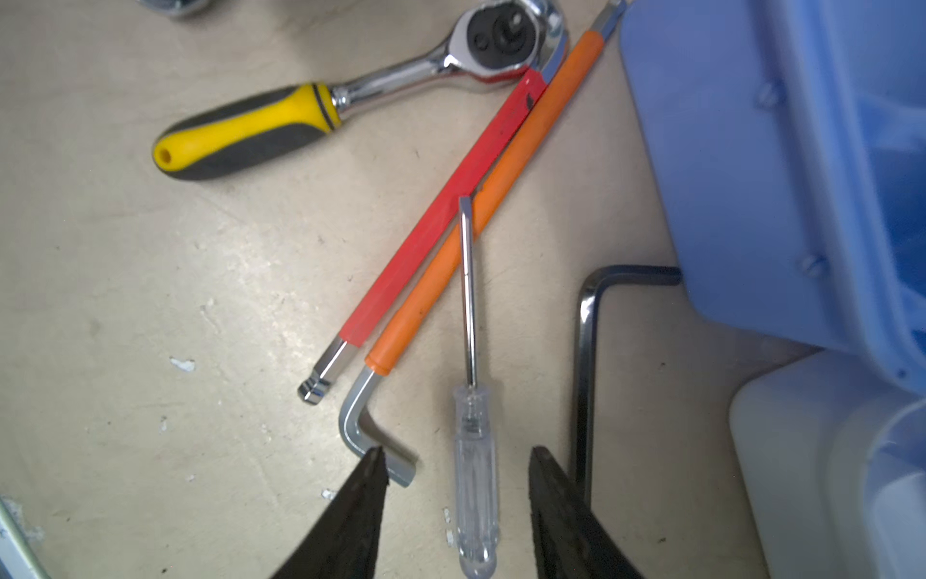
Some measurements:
(1) The gripper tips — how far from the orange hex key at pixel (451, 251)? Measure in cm. Leave out the unit.
Solution: 7.3
